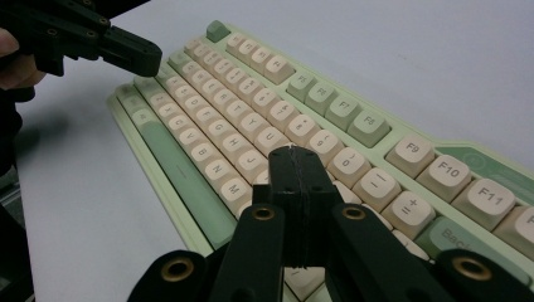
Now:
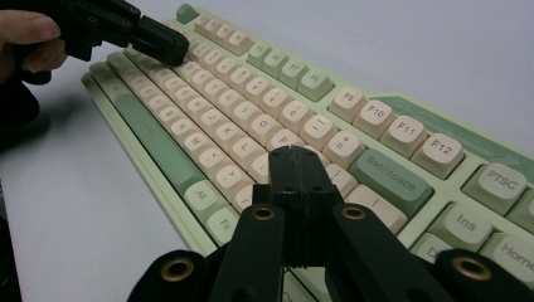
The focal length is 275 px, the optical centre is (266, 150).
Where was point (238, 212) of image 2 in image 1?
hidden
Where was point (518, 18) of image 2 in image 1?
out of view
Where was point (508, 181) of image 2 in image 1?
out of view
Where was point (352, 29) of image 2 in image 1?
[397, 51]
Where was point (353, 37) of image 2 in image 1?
[399, 60]
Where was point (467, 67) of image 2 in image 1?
out of view
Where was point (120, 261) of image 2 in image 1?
out of view
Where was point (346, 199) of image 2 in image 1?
hidden
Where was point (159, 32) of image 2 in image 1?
moved
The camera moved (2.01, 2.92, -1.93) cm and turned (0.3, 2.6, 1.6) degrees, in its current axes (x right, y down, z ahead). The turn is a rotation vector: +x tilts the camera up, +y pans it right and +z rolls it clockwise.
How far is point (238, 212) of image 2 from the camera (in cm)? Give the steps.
Same point in image 1: hidden, so can't triangulate
Depth ≈ 14.4 cm
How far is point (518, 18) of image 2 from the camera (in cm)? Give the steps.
Same point in image 1: out of view, so can't triangulate
Depth ≈ 24.0 cm
